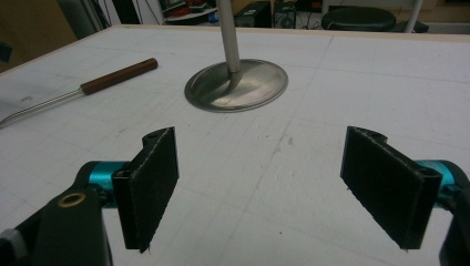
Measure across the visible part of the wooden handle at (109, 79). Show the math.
Physical size ≈ 12.2 cm
Endpoints: (82, 90), (156, 62)
Apparent size = √((156 − 82)² + (90 − 62)²) = 79 px
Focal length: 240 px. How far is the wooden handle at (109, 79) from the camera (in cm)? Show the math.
Distance from the camera = focal length × physical size / apparent size = 240 × 12.2 / 79 = 37.1 cm
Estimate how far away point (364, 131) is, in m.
0.093
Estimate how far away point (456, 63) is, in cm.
31.4
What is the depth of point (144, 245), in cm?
7.2
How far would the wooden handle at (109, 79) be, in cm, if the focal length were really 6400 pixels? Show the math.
Distance from the camera = focal length × physical size / apparent size = 6400 × 12.2 / 79 = 988.4 cm
